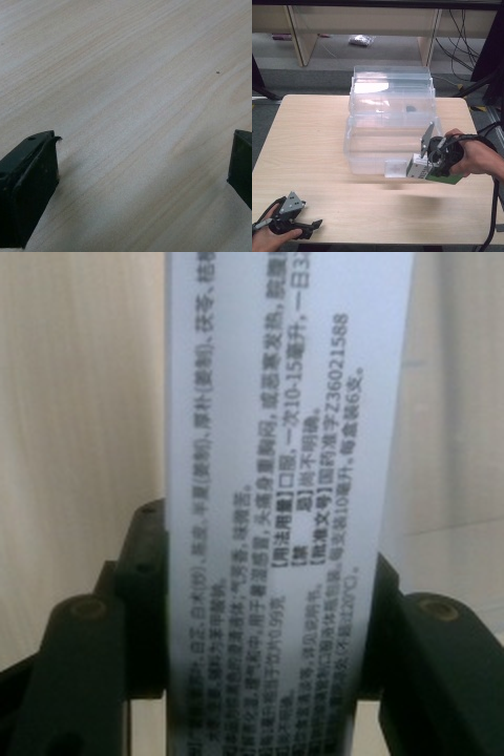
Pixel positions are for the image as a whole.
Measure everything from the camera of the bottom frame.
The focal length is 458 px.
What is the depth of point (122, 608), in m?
0.073
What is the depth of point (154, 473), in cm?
24.7
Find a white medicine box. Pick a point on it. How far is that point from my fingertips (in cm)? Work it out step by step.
Where the fingertips would meet: at (228, 530), depth: about 11.2 cm
White medicine box: at (282, 410), depth: about 6.0 cm
Forward = object depth - fingertip depth = 6.0 - 11.2 = -5.2 cm
Right of the fingertips: about 0.3 cm
Down from the fingertips: about -1.9 cm
Total distance = sqrt(forward^2 + right^2 + down^2) = sqrt((-5.2)^2 + 0.3^2 + (-1.9)^2) = 5.5 cm
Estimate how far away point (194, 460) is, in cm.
6.3
